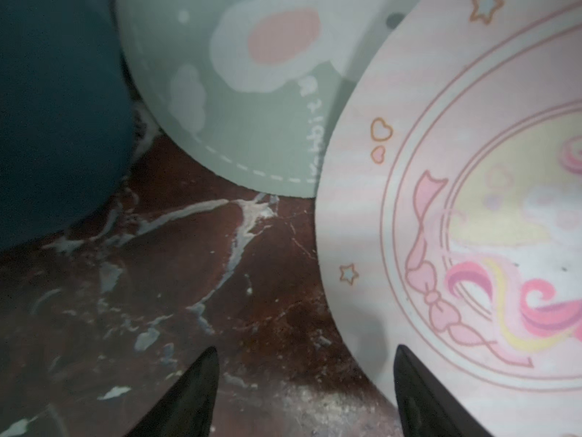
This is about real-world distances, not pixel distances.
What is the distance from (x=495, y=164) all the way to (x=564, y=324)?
6.8 cm

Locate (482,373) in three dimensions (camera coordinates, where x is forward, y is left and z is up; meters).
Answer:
(0.097, -0.080, -0.060)

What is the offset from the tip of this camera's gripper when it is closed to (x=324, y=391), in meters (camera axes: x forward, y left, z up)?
(0.011, -0.009, -0.021)

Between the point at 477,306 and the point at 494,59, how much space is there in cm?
8.7

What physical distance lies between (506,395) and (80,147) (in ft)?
0.590

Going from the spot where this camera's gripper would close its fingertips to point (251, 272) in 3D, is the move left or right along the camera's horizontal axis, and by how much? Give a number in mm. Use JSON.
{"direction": "left", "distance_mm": 23}

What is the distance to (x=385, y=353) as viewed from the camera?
103mm

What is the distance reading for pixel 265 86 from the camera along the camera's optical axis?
108mm

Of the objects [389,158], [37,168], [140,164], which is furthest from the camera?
[140,164]

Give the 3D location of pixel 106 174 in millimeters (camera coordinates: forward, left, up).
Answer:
(94, 67, 15)

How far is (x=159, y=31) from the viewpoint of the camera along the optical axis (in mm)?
112

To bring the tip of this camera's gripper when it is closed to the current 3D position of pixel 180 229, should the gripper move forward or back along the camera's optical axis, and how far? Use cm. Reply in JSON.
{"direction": "forward", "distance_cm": 1.9}

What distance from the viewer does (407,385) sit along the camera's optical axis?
0.080 metres

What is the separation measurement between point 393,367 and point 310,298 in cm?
4.1

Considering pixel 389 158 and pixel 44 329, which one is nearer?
pixel 389 158

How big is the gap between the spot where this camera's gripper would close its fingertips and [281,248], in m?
0.041

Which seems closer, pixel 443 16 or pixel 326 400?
pixel 443 16

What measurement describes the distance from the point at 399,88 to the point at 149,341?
14.5 centimetres

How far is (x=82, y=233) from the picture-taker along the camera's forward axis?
0.119 metres

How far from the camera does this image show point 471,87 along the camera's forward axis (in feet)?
0.269

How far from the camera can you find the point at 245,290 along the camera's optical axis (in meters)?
0.111

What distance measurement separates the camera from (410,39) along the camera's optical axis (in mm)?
83

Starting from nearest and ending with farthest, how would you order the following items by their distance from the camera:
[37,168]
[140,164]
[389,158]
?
[37,168] → [389,158] → [140,164]

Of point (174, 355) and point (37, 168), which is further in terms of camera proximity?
point (174, 355)

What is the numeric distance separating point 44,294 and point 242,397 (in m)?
0.102

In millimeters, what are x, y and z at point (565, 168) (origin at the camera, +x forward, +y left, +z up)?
(83, -100, 17)

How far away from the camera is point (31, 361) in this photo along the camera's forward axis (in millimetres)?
122
